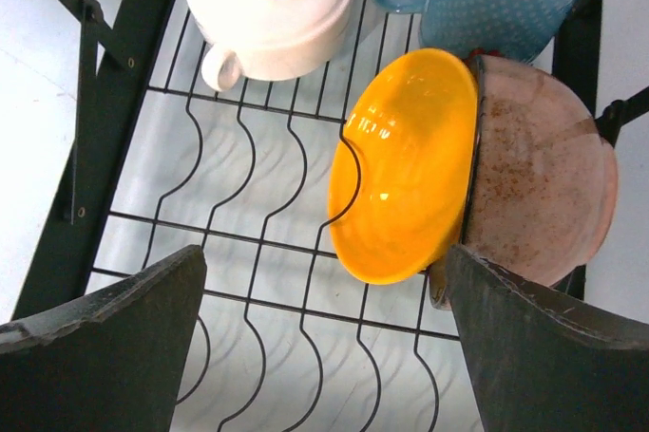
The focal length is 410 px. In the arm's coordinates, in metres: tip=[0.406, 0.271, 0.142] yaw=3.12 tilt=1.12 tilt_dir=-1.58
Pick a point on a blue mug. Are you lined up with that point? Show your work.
Blue mug: at (490, 13)
Going straight down, the gripper lands at: (328, 273)
Error right in the picture ≈ 0.089 m
Error up in the picture ≈ 0.132 m
Picture right, in the arm's axes = (cos(yaw), sin(yaw)) = (cos(3.12), sin(3.12)) = (-1.000, 0.022)
Picture up, in the arm's axes = (-sin(yaw), cos(yaw)) = (-0.022, -1.000)
Move = error right × picture right + error up × picture up = 0.089 × (-1.000, 0.022) + 0.132 × (-0.022, -1.000) = (-0.092, -0.130) m
Goal = tip + move = (0.406, 0.271) + (-0.092, -0.130) = (0.314, 0.141) m
Length of the move = √((-0.092)² + (-0.130)²) = 0.159 m
Lined up (within 0.02 m)? 0.159 ≥ 0.02, so no
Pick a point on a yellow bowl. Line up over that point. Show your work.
Yellow bowl: at (409, 130)
Going straight down, the gripper lands at: (328, 273)
Error right in the picture ≈ 0.045 m
Error up in the picture ≈ 0.074 m
Picture right, in the arm's axes = (cos(yaw), sin(yaw)) = (cos(3.12), sin(3.12)) = (-1.000, 0.022)
Picture up, in the arm's axes = (-sin(yaw), cos(yaw)) = (-0.022, -1.000)
Move = error right × picture right + error up × picture up = 0.045 × (-1.000, 0.022) + 0.074 × (-0.022, -1.000) = (-0.047, -0.073) m
Goal = tip + move = (0.406, 0.271) + (-0.047, -0.073) = (0.359, 0.198) m
Length of the move = √((-0.047)² + (-0.073)²) = 0.087 m
Already lined up (within 0.02 m)? 0.087 ≥ 0.02, so no
